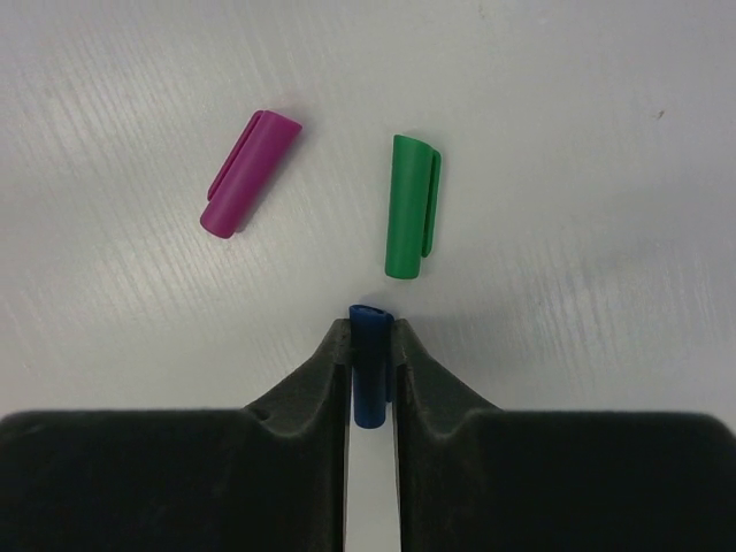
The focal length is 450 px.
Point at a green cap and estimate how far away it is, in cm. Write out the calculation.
Location: (415, 167)
Endpoints: (408, 279), (418, 140)
Size in pixels = √((418 - 408)² + (279 - 140)²) = 139 px
Real size ≈ 4.1 cm
Depth = focal length × real size / size in pixels = 450 × 4.1 / 139 = 13.3 cm
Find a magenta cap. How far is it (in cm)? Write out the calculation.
Location: (269, 132)
Endpoints: (210, 232), (281, 115)
Size in pixels = √((281 - 210)² + (232 - 115)²) = 137 px
Real size ≈ 4.1 cm
Depth = focal length × real size / size in pixels = 450 × 4.1 / 137 = 13.5 cm
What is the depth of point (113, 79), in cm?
13.4
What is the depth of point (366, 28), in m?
0.128
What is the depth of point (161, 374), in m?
0.158
